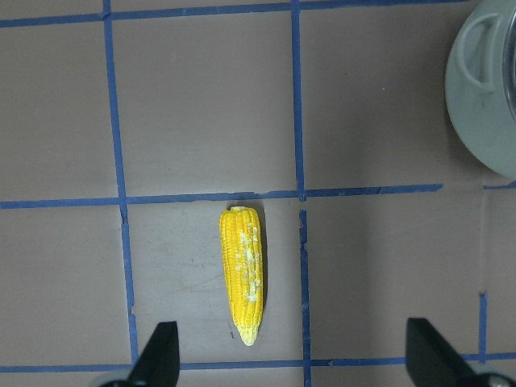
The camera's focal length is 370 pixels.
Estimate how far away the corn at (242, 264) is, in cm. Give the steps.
Actual span ~ 18.4 cm
Edge pixels: (238, 206), (248, 345)
Apparent span = sqrt((248 - 238)**2 + (345 - 206)**2) = 139 px
Distance = focal length * actual span / apparent span = 370 * 18.4 / 139 = 49.0 cm
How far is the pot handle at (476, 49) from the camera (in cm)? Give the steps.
Actual span ~ 6.2 cm
Edge pixels: (473, 85), (480, 16)
Apparent span = sqrt((480 - 473)**2 + (85 - 16)**2) = 69 px
Distance = focal length * actual span / apparent span = 370 * 6.2 / 69 = 33.2 cm
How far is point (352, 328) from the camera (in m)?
0.517
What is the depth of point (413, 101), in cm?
48.0
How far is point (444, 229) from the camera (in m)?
0.498
